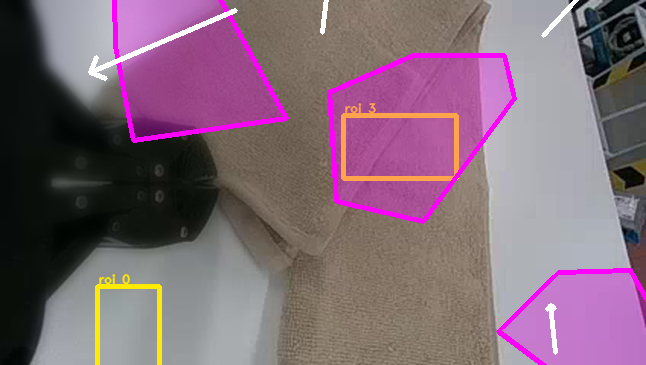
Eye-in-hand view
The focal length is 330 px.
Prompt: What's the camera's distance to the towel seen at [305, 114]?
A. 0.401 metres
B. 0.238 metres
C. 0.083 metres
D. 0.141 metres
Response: B

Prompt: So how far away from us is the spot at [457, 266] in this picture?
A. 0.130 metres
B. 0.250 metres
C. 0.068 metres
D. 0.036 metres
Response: B

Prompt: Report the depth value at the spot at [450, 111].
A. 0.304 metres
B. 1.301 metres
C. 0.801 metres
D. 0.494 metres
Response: A

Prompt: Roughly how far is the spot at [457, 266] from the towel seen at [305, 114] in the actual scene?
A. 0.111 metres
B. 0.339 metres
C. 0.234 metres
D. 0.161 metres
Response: D

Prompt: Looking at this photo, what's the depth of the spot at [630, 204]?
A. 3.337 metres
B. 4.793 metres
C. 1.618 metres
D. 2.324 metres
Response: C

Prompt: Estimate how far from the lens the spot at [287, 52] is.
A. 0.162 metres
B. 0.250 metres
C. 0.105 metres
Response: B

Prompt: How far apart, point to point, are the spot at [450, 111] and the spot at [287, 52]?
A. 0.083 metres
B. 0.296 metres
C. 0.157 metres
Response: C

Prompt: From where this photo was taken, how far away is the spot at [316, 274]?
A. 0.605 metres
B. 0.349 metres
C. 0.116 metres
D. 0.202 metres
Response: D

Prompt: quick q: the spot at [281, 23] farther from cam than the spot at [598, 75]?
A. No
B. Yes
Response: A

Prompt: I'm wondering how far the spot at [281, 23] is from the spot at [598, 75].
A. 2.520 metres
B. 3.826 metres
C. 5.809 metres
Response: A

